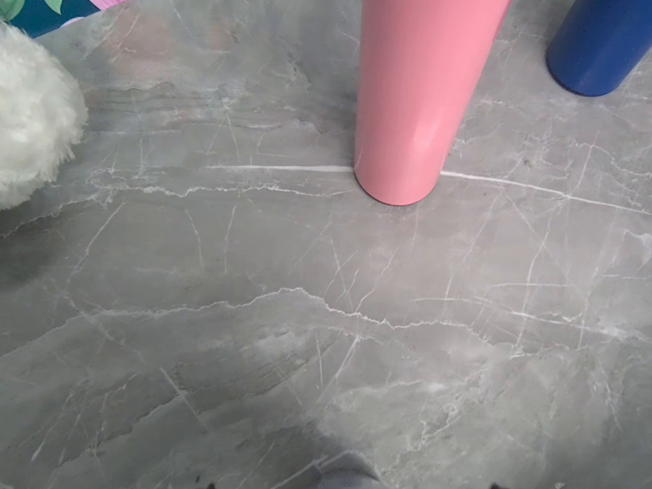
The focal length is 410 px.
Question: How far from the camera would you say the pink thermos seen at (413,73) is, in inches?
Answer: 7.1 in

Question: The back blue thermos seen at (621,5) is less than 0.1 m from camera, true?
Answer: no

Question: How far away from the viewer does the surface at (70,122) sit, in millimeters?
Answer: 251 mm

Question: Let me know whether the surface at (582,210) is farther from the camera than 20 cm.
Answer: yes

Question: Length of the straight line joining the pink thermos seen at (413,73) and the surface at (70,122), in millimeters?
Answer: 196 mm

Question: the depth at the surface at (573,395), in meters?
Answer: 0.239 m

